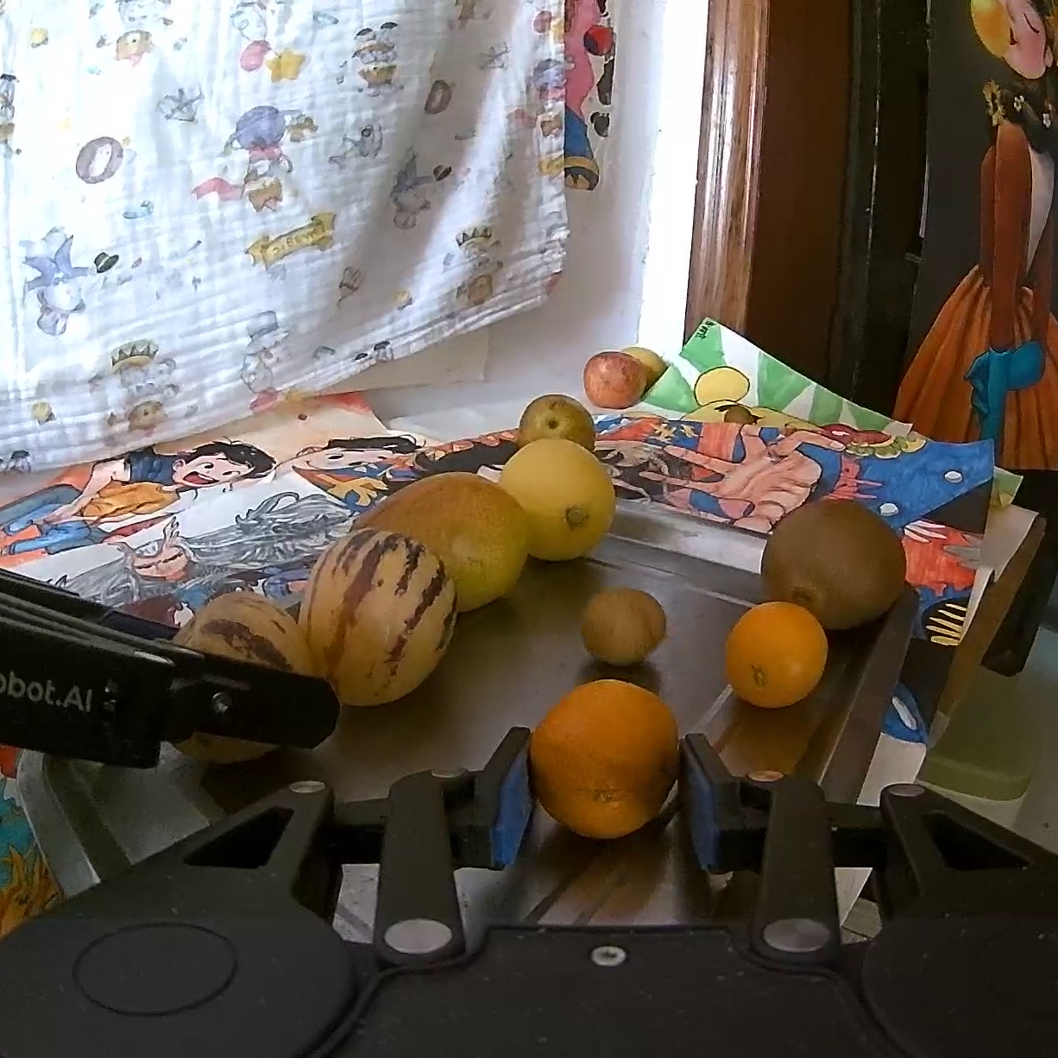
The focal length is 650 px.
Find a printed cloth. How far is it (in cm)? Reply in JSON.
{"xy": [177, 216], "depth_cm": 31.0}
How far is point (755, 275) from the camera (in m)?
0.624
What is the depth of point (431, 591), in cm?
17.9
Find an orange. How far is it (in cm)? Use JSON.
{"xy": [603, 753], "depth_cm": 12.4}
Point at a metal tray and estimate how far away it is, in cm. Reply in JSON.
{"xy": [517, 652], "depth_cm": 22.6}
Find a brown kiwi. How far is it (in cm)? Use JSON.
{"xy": [834, 558], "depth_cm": 22.7}
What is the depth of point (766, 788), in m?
0.097
